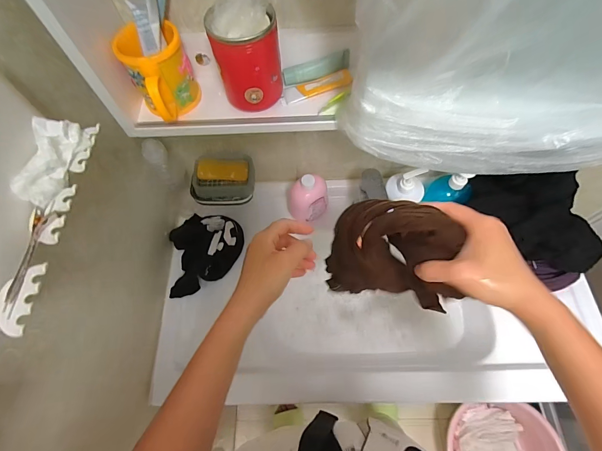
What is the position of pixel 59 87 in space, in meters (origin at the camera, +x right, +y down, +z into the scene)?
(-0.312, -0.178, 0.409)

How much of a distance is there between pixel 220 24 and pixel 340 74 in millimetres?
177

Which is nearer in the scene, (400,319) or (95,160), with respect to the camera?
(95,160)

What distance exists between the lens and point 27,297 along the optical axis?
267 millimetres

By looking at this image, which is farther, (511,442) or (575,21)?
(511,442)

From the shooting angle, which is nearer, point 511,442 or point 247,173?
point 247,173

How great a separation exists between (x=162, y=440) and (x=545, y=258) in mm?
646

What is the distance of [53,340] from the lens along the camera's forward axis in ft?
1.26

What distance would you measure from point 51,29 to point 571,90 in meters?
0.56

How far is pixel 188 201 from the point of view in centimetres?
79.1

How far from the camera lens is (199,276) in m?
0.66

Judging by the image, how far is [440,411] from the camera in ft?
3.94

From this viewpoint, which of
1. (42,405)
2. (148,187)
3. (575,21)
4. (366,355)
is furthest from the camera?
(366,355)

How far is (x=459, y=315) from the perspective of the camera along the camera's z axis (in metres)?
0.71

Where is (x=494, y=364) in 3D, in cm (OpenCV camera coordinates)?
(37.9, 27.2, 62.1)

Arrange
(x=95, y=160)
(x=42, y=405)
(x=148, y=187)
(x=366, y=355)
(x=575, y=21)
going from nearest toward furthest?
(x=575, y=21) < (x=42, y=405) < (x=95, y=160) < (x=148, y=187) < (x=366, y=355)

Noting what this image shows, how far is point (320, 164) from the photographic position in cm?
73.2

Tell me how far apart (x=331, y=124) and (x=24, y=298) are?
15.53 inches

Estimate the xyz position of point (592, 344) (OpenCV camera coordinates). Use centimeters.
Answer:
(25.6, 10.5, 27.9)

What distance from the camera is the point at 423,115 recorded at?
37.6 cm

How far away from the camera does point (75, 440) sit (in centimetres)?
41.6

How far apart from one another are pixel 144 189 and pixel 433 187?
0.61m

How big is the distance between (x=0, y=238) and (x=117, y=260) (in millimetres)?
244
